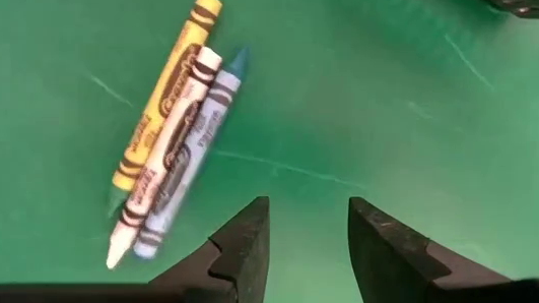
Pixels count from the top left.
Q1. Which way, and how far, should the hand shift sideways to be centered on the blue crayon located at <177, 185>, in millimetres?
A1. 52mm to the left

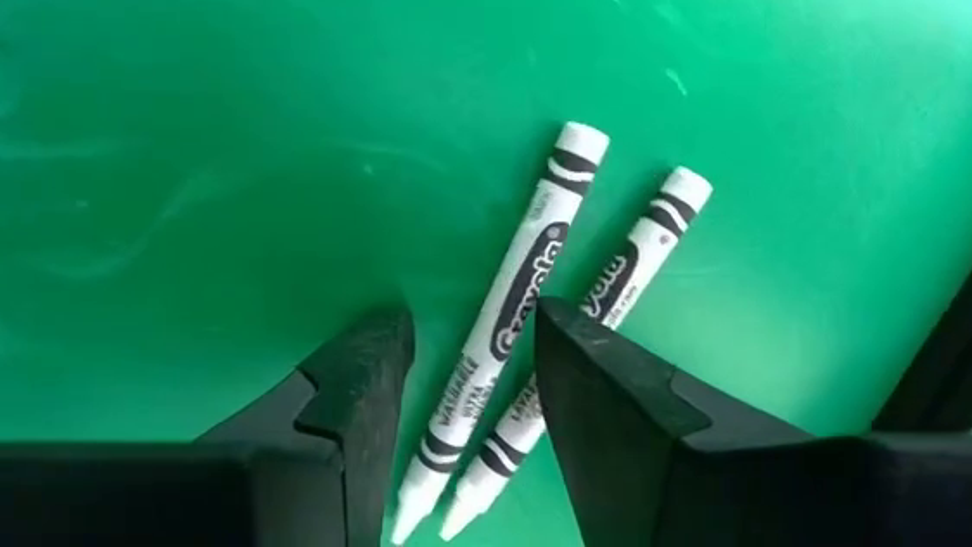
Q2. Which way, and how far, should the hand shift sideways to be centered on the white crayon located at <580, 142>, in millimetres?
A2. 19mm to the right

